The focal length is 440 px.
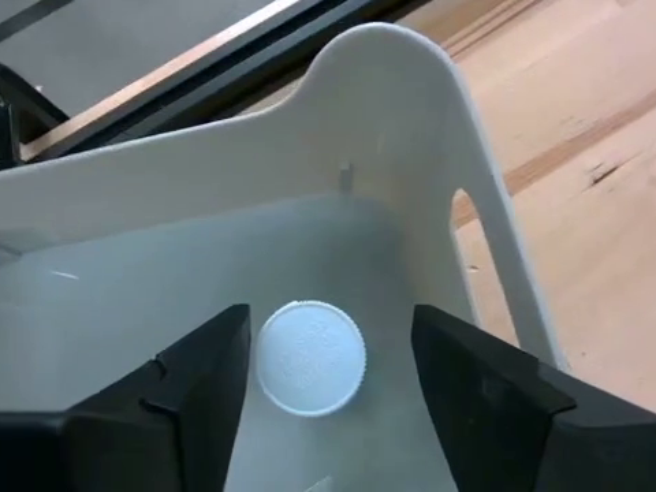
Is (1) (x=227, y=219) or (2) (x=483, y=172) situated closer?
(2) (x=483, y=172)

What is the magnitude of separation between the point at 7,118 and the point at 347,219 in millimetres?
161

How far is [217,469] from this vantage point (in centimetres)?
7.8

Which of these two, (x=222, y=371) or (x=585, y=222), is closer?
(x=222, y=371)

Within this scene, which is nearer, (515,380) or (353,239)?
(515,380)

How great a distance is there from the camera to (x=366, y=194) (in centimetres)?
17.4

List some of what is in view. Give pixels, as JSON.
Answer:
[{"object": "white-capped bottle", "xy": [310, 358]}]

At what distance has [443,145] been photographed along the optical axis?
130 mm

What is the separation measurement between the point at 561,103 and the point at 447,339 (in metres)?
0.14

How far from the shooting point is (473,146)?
0.11 meters

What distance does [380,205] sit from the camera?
17.4 cm

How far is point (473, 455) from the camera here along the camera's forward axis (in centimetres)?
7.9

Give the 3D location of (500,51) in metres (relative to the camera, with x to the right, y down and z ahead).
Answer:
(0.073, -0.083, 0.193)

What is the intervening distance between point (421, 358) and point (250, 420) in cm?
8.2

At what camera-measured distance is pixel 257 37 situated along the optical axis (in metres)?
0.20

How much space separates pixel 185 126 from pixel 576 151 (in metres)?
0.16

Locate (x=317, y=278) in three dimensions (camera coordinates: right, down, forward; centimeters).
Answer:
(-0.4, 1.2, 16.8)

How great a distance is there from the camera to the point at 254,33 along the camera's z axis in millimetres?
197
